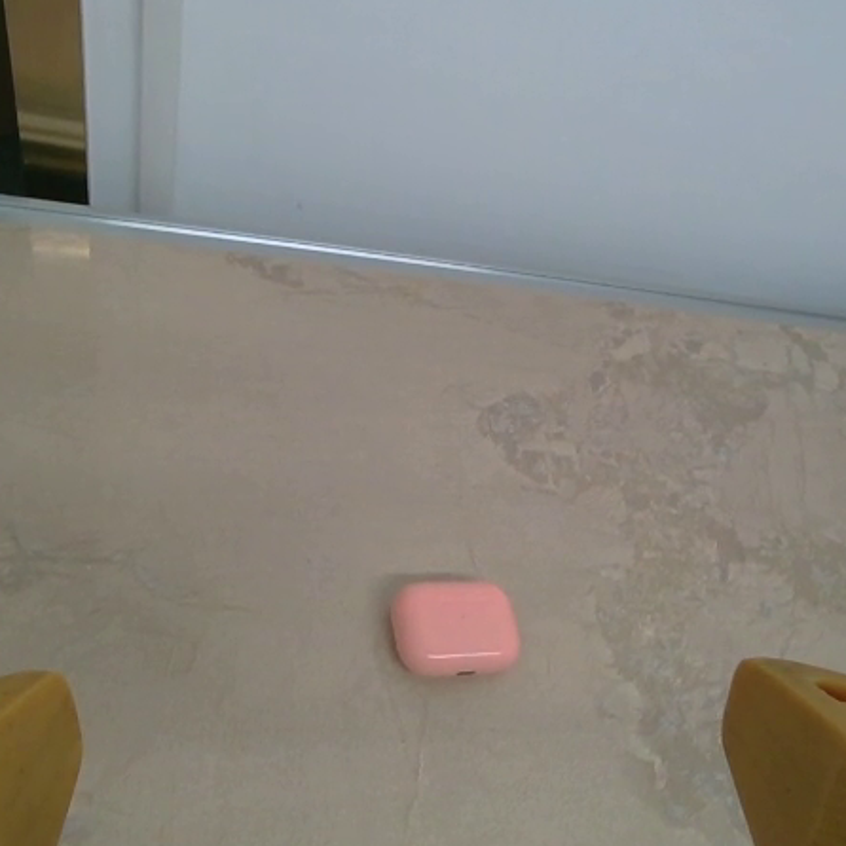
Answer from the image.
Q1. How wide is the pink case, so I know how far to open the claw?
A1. Around 2.3 inches

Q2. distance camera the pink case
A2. Around 13.5 inches

